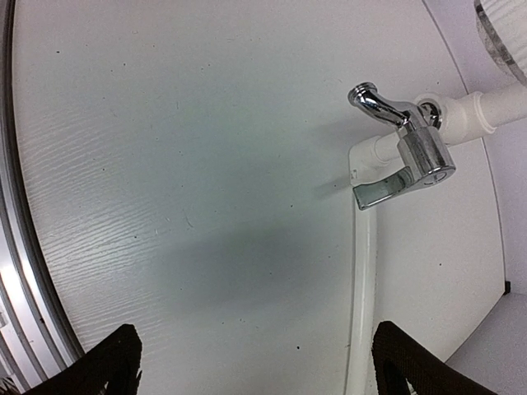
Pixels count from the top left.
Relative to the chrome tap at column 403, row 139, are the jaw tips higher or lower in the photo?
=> lower
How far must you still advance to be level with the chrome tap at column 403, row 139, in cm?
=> 9.0
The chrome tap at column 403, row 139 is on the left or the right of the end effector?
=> right
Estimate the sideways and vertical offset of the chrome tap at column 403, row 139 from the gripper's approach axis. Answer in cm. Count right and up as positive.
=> 8.5, 5.2
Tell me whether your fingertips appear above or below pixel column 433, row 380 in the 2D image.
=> above
